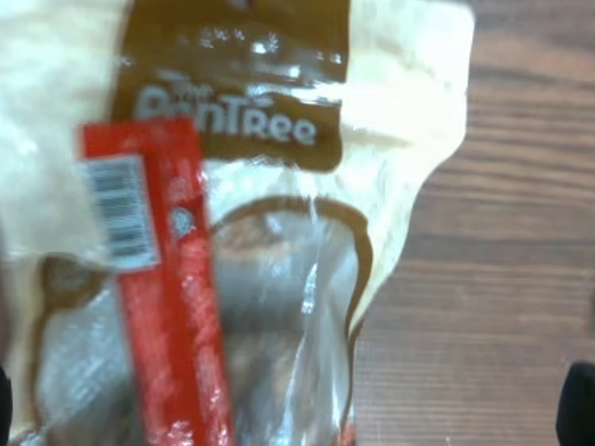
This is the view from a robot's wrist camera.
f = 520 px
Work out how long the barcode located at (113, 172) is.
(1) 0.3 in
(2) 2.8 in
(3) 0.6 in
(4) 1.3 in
4
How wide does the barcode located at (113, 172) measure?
0.5 in.
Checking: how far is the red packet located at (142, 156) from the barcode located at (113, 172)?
0.4 in.
